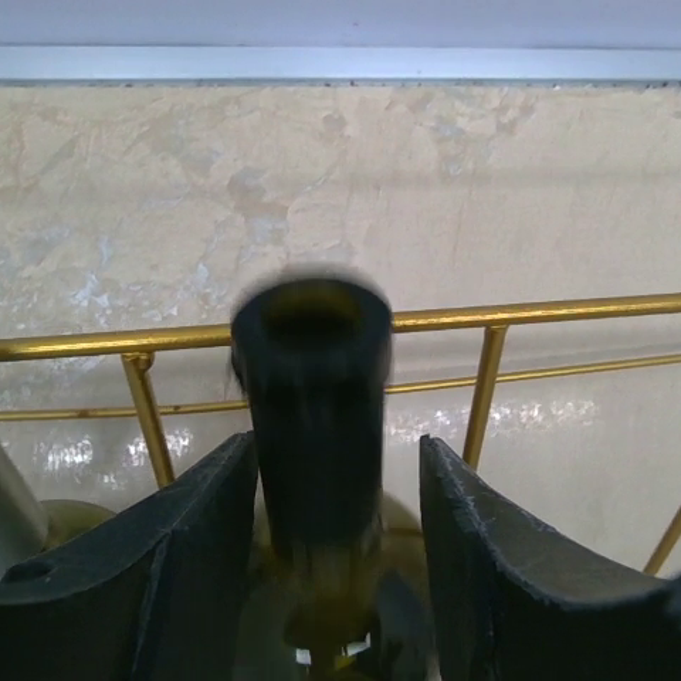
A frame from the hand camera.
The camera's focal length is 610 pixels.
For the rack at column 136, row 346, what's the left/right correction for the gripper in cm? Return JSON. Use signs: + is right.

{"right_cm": -4.3}

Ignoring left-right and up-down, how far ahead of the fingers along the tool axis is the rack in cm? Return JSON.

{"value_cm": 0.8}

